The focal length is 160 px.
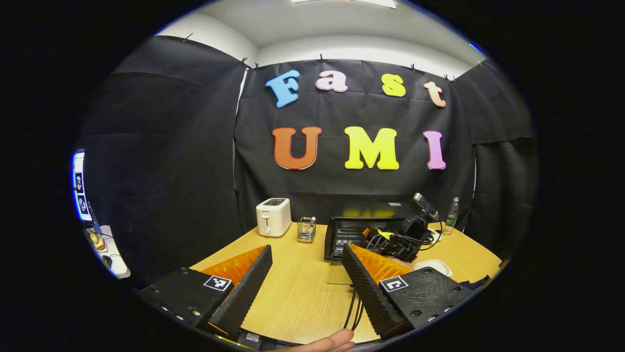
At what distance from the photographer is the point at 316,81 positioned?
88.1 centimetres

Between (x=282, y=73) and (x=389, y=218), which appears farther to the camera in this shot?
(x=282, y=73)

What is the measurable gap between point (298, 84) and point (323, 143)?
1.751ft

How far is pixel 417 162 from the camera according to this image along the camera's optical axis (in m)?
0.77

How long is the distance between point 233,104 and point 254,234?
0.90 meters

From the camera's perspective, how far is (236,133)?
90.0 cm

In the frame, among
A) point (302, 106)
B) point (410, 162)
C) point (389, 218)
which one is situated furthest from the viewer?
point (302, 106)

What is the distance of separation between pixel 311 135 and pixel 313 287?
2.768ft

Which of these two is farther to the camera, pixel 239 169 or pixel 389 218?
pixel 239 169

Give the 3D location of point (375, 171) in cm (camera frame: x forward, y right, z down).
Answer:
(83.2, 37.3, -5.0)

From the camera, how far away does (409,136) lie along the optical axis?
0.80 metres

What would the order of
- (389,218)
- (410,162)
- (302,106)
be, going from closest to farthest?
(389,218), (410,162), (302,106)

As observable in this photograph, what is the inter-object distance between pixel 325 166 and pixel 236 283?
0.84 metres

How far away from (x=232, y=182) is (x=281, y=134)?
1.501ft

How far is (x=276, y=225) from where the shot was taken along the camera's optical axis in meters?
0.60

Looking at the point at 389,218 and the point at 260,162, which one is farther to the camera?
the point at 260,162

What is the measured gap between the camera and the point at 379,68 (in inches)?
31.86

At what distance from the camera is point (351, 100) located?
33.64 inches

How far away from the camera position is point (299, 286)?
31.2 centimetres

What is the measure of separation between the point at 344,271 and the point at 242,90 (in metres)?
1.31

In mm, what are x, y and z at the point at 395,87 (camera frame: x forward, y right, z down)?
(804, 605, -742)

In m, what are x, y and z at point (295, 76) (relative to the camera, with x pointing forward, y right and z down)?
(0.897, -0.109, -0.848)

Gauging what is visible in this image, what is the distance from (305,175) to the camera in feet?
2.94
